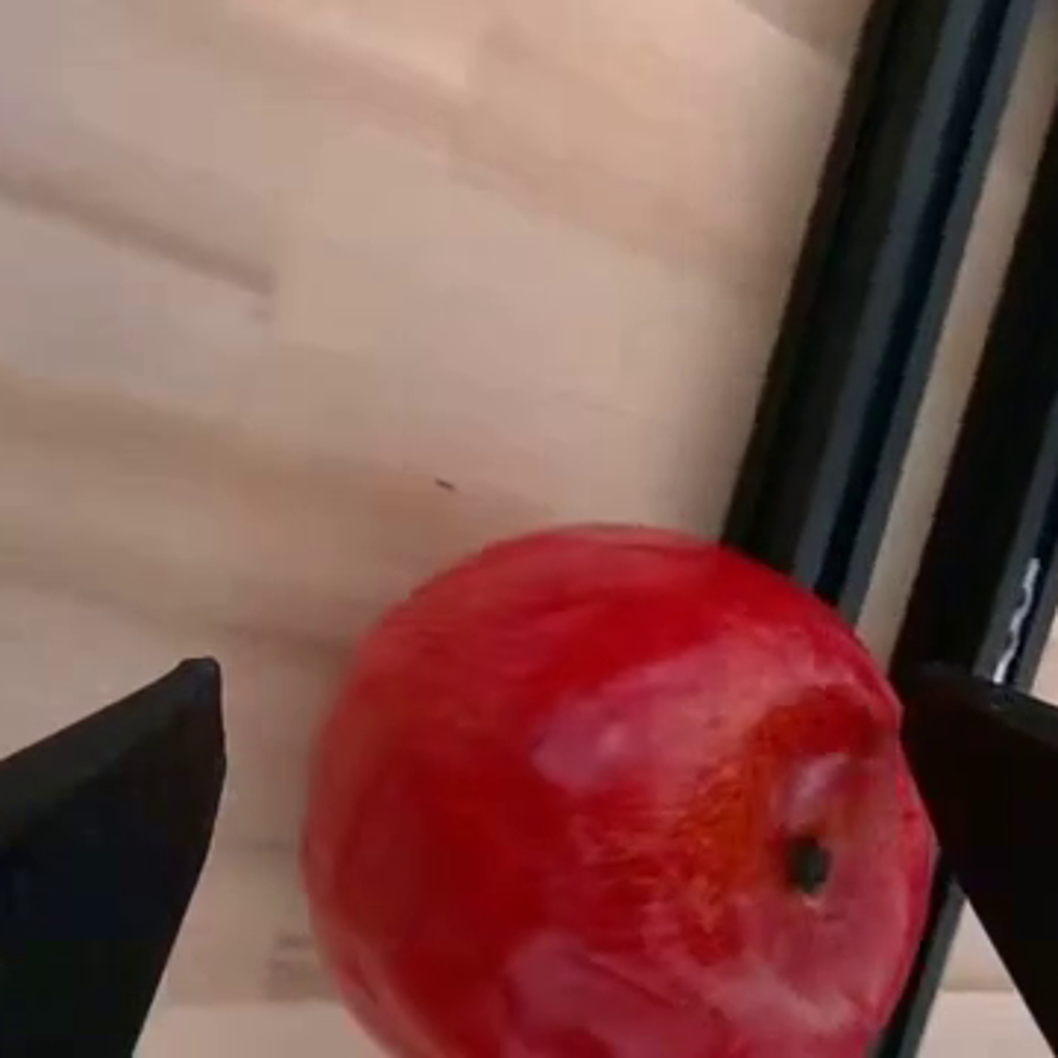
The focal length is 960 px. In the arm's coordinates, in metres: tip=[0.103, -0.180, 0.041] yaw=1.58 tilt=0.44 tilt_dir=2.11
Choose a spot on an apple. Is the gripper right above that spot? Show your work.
Apple: at (618, 841)
Going straight down, the gripper lands at: (580, 699)
Error right in the picture ~ -0.003 m
Error up in the picture ~ -0.011 m
Picture right, in the arm's axes = (cos(yaw), sin(yaw)) = (cos(1.58), sin(1.58)) = (-0.009, 1.000)
Picture up, in the arm's axes = (-sin(yaw), cos(yaw)) = (-1.000, -0.009)
Move = error right * picture right + error up * picture up = -0.003 * (-0.009, 1.000) + (-0.011) * (-1.000, -0.009) = (0.011, -0.003) m
Goal = tip + move = (0.103, -0.180) + (0.011, -0.003) = (0.114, -0.183) m
Length of the move = sqrt(0.011**2 + (-0.003)**2) = 0.011 m
Lined up (within 0.02 m)? 0.011 < 0.02, so yes
